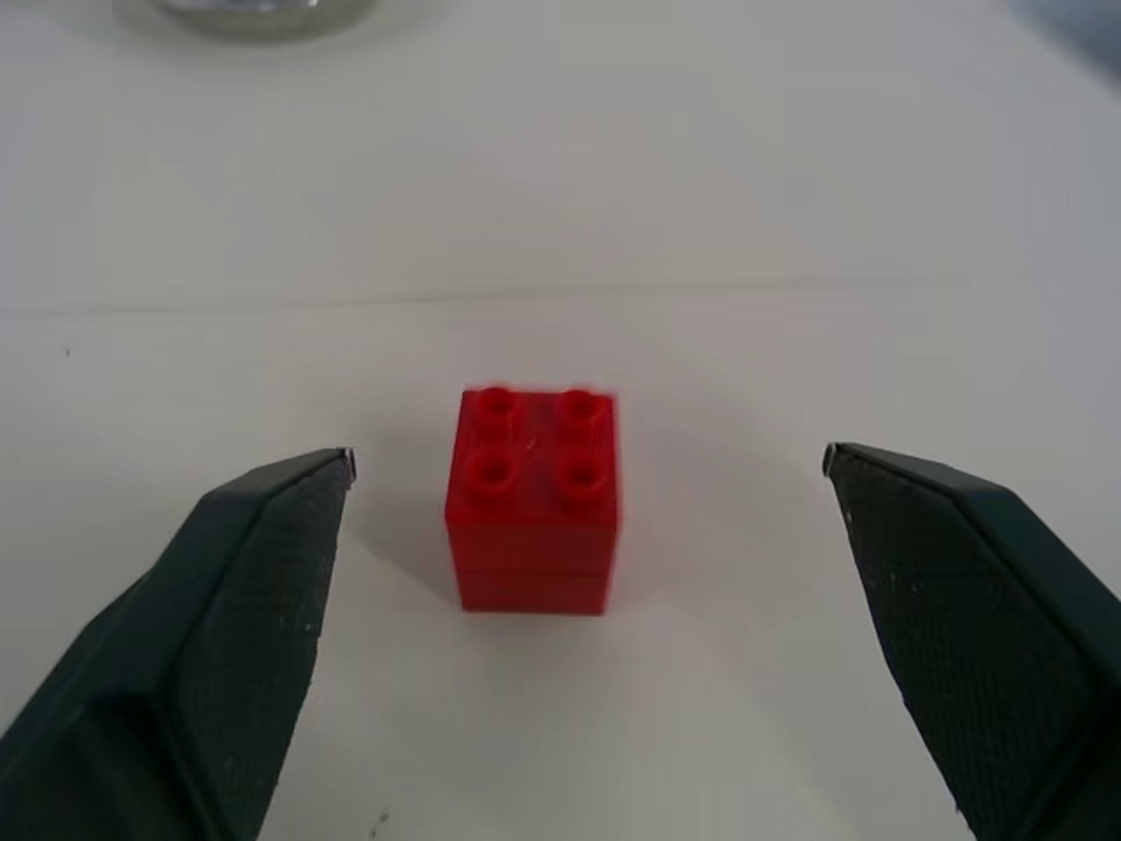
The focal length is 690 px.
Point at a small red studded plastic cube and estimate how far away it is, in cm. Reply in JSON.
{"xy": [535, 500], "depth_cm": 12.8}
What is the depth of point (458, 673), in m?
0.14
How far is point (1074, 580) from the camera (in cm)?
6.4
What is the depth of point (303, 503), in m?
0.08
